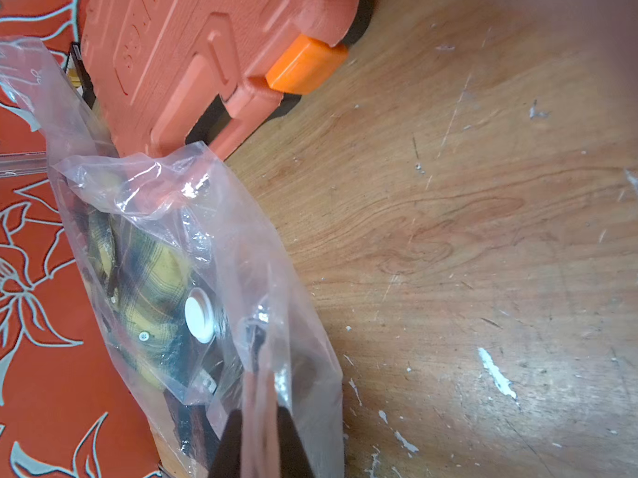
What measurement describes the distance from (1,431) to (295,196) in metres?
0.742

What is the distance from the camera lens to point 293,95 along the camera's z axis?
20.8cm

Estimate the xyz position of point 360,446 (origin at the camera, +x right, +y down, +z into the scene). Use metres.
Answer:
(0.033, 0.163, 0.269)

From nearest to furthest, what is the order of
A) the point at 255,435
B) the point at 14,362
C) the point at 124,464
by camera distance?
the point at 255,435 < the point at 14,362 < the point at 124,464

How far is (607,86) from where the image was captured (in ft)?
0.479

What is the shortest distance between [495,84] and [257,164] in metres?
0.167

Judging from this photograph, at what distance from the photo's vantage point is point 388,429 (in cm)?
24.8

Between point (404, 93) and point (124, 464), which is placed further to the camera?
point (124, 464)

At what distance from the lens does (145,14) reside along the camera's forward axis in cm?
21.6

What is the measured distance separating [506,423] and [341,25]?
22.0cm

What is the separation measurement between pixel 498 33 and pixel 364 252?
125 millimetres

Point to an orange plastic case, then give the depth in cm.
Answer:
(210, 38), 18.4 cm

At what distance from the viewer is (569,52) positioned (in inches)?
5.88

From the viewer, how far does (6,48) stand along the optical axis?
358 mm

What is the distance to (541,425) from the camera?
187 millimetres

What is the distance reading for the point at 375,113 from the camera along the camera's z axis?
19.9 cm

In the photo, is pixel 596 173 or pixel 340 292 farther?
pixel 340 292

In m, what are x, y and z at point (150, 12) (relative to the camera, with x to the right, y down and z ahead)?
(-0.123, -0.155, 0.214)
